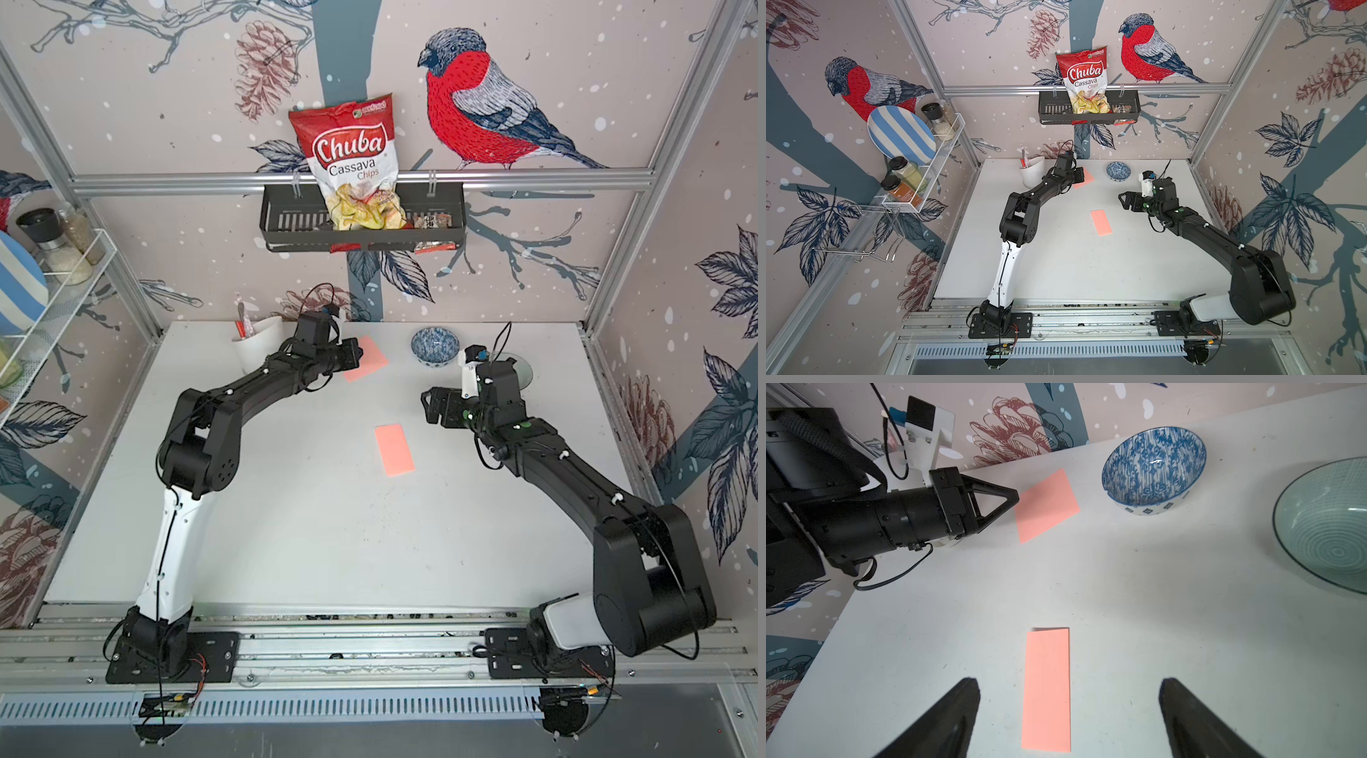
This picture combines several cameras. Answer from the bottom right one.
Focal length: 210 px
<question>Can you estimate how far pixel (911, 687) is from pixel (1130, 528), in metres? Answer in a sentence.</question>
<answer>The distance of pixel (1130, 528) from pixel (911, 687) is about 0.415 m.</answer>
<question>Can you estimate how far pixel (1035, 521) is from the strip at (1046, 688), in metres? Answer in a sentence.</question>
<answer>The distance of the strip at (1046, 688) from pixel (1035, 521) is about 0.251 m.</answer>
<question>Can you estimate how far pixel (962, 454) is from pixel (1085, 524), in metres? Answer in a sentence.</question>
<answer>The distance of pixel (1085, 524) from pixel (962, 454) is about 0.418 m.</answer>
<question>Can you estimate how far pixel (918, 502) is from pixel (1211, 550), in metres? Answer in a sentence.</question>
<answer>The distance of pixel (1211, 550) from pixel (918, 502) is about 0.333 m.</answer>
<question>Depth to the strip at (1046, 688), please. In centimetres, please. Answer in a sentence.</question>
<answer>The range from the camera to the strip at (1046, 688) is 25.6 cm.</answer>
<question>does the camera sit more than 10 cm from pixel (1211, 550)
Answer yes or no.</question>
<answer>yes</answer>
